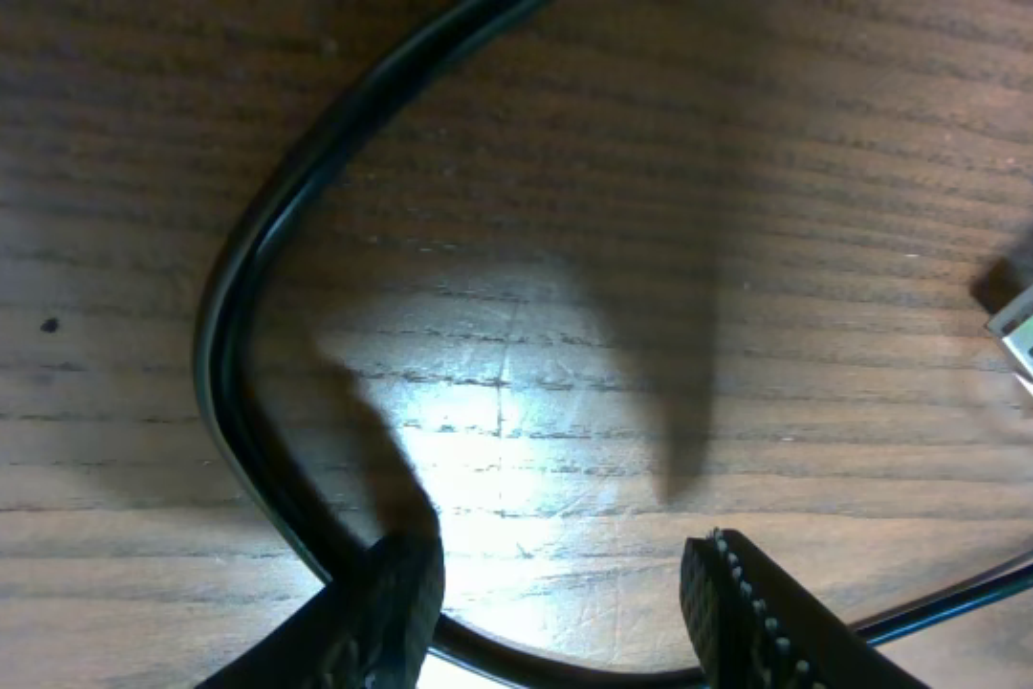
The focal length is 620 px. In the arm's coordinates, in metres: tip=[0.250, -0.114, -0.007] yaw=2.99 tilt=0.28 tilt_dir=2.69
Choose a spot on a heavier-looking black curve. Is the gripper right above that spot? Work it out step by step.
Heavier-looking black curve: pixel (303, 163)
Going straight down, the gripper lands at: (547, 532)
Gap right in the picture ≈ -0.025 m
Gap up in the picture ≈ 0.061 m
Picture right, in the arm's axes = (cos(yaw), sin(yaw)) = (cos(2.99), sin(2.99)) = (-0.989, 0.151)
Picture up, in the arm's axes = (-sin(yaw), cos(yaw)) = (-0.151, -0.989)
Move = gap right × picture right + gap up × picture up = -0.025 × (-0.989, 0.151) + 0.061 × (-0.151, -0.989) = (0.016, -0.064) m
Goal = tip + move = (0.250, -0.114) + (0.016, -0.064) = (0.266, -0.178) m
Distance to move = √(0.016² + (-0.064)²) = 0.066 m
Lined up (within 0.02 m)? 0.066 ≥ 0.02, so no
